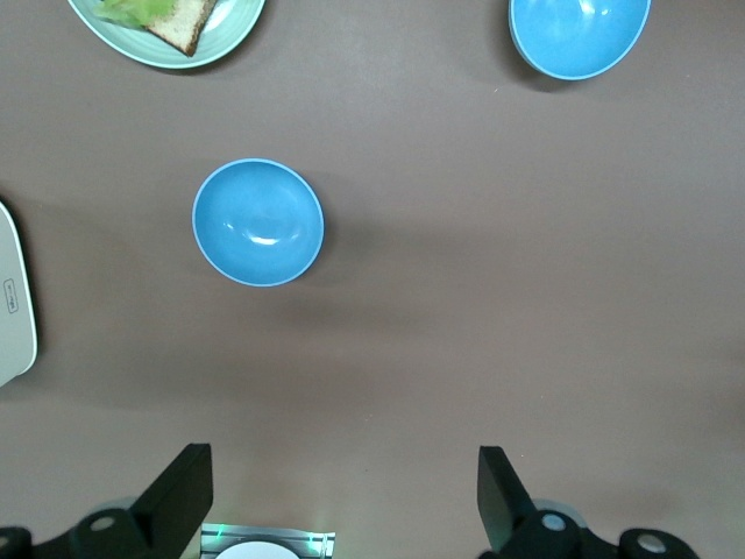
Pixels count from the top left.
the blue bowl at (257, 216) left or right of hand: left
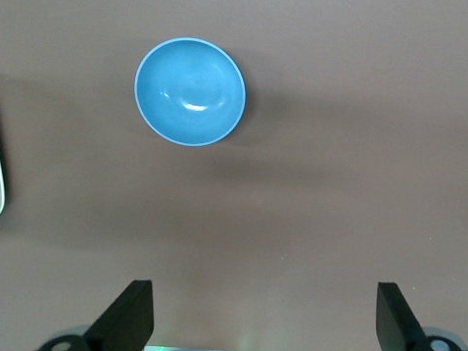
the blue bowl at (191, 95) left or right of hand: left
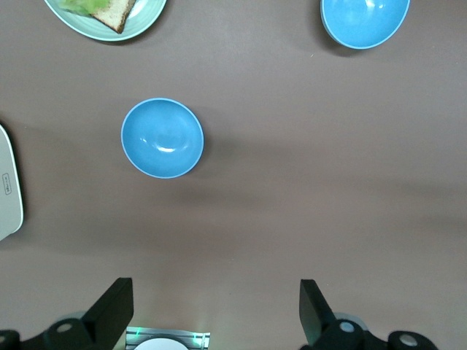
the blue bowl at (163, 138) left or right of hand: left
